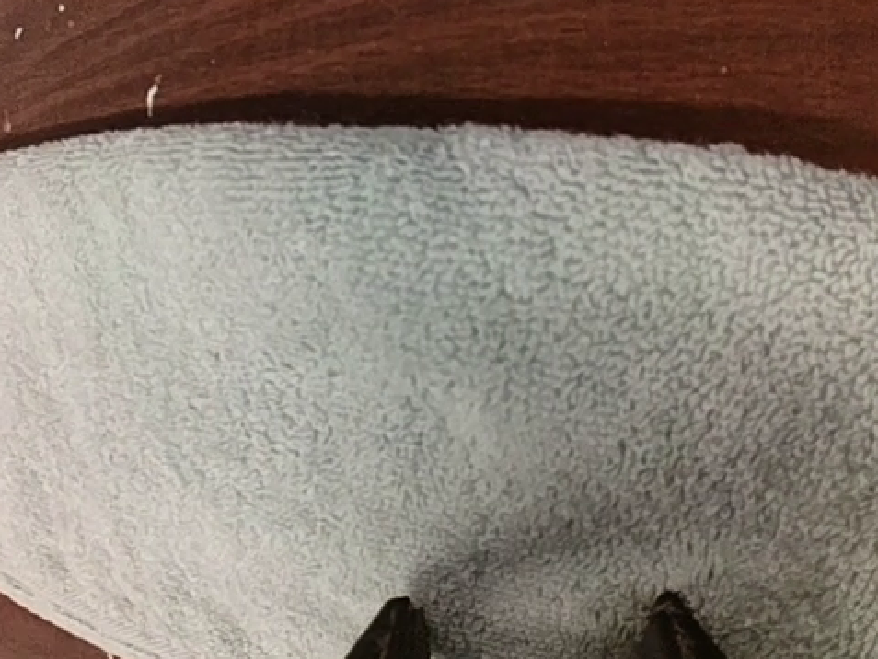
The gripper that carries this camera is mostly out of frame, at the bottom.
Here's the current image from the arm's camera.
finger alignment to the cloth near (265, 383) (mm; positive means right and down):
-46, -32
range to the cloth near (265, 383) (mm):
101
